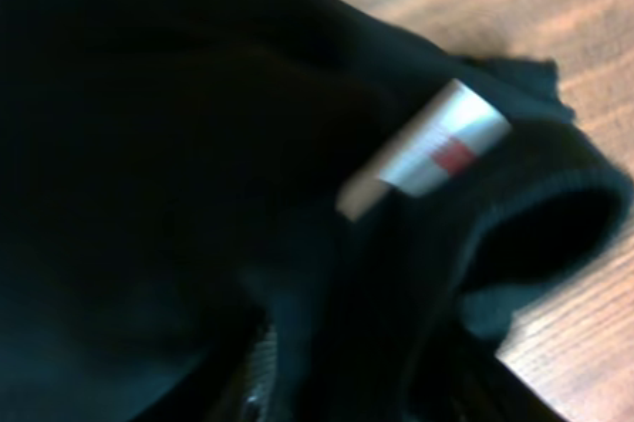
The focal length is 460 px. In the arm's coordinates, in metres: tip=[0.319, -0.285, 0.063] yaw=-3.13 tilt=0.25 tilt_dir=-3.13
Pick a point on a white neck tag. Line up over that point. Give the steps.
White neck tag: pixel (427, 151)
Where the gripper would land: (317, 226)
Gap right in the picture ≈ 0.020 m
Gap up in the picture ≈ 0.034 m
Picture right, in the arm's axes = (cos(yaw), sin(yaw)) = (cos(-3.13), sin(-3.13)) = (-1.000, -0.012)
Picture up, in the arm's axes = (-sin(yaw), cos(yaw)) = (0.012, -1.000)
Move = gap right · picture right + gap up · picture up = 0.020 · (-1.000, -0.012) + 0.034 · (0.012, -1.000) = (-0.020, -0.034) m
Goal = tip + move = (0.319, -0.285) + (-0.020, -0.034) = (0.299, -0.319) m
Distance to move = √((-0.020)² + (-0.034)²) = 0.039 m
Lined up to begin with (within 0.02 m)? 0.039 ≥ 0.02, so no
